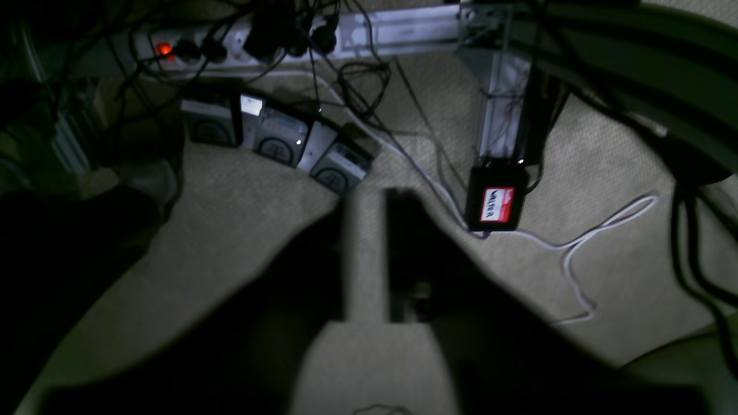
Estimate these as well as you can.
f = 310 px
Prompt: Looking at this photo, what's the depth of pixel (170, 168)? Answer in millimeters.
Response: 641

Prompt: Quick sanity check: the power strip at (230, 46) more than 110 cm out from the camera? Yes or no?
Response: no

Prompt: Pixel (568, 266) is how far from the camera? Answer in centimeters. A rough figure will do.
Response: 81

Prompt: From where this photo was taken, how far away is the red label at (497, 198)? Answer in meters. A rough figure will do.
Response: 0.58

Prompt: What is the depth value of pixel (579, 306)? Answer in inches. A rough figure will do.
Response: 35

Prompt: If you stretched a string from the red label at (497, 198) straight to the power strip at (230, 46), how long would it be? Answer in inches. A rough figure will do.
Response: 20

